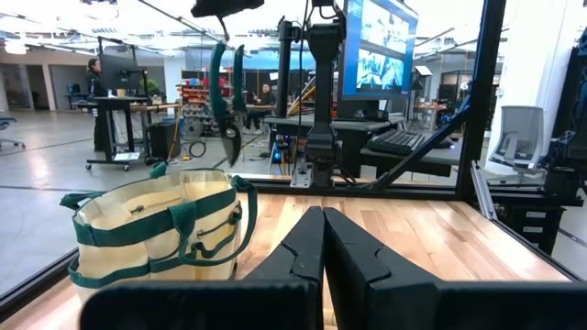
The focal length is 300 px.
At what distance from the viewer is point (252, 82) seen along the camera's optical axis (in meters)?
4.153

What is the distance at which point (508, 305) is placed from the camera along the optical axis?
36mm

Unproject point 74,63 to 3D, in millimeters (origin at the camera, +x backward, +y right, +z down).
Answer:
(-4435, -3343, -1576)

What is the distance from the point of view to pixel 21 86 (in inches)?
169.64

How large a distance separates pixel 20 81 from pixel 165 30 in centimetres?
223.1

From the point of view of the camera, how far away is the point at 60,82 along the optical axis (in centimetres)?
445.1

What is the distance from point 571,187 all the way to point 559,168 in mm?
63

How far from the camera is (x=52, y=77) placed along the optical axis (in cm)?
440.4

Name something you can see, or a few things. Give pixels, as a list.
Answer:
- bag [157, 227]

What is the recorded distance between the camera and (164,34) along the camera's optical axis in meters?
4.338

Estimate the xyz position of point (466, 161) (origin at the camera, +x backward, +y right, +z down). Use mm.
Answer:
(-724, 418, -15)

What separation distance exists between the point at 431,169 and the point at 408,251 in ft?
1.606

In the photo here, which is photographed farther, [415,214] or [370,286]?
[415,214]

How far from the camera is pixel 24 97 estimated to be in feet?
14.296

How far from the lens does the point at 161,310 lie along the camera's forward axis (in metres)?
0.036

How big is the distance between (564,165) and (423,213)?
47.6 centimetres

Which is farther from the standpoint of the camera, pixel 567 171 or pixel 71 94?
pixel 71 94
